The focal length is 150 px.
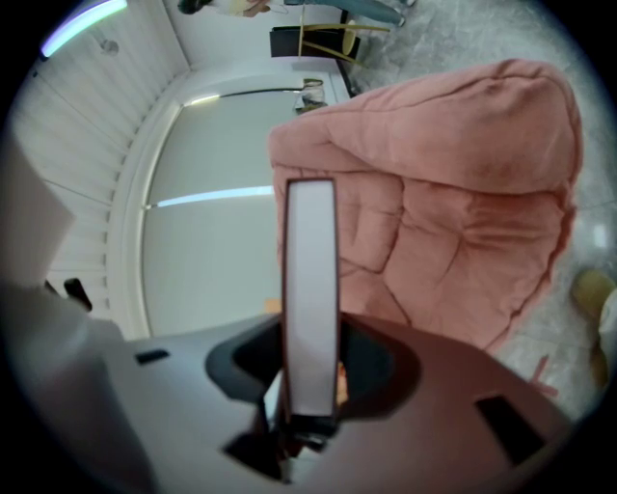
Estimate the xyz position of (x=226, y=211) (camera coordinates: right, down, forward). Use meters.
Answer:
(-0.762, -0.281, 1.164)

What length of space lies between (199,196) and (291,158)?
125.2cm

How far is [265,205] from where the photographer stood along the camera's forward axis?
1199mm

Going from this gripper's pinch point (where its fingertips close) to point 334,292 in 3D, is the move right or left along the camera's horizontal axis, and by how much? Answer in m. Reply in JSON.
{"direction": "right", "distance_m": 0.021}

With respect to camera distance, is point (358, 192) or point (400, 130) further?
point (358, 192)

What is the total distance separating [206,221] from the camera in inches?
44.89

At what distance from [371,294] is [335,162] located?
1.326 ft

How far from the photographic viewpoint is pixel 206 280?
1.093 m

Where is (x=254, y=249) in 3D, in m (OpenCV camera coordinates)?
(-0.481, 0.050, 1.155)

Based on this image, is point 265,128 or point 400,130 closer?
point 400,130

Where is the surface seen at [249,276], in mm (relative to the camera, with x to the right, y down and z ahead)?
(-520, 274, 1132)

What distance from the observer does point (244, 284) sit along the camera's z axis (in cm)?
112.2

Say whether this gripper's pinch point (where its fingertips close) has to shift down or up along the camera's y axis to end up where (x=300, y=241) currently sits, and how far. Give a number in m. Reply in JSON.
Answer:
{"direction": "up", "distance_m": 0.054}

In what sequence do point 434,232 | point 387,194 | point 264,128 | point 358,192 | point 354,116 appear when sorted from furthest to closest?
point 264,128, point 358,192, point 387,194, point 434,232, point 354,116

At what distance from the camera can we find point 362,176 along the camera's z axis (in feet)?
1.292

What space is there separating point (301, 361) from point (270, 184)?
52.87 inches

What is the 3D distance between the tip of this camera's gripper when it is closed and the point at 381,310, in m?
0.343

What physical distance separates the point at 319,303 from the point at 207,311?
1.472 m

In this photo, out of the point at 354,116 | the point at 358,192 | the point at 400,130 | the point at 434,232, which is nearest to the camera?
the point at 400,130

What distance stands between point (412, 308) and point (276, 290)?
1017mm

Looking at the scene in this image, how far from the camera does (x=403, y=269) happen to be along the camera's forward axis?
37.4 centimetres

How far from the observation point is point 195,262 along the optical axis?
43.14 inches

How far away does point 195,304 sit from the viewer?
1060mm

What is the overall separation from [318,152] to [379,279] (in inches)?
17.54

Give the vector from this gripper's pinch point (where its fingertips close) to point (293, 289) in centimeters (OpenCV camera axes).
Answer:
(-0.5, -2.4, -1.8)

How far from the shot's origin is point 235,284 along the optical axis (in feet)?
3.657

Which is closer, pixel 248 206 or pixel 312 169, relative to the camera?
pixel 312 169
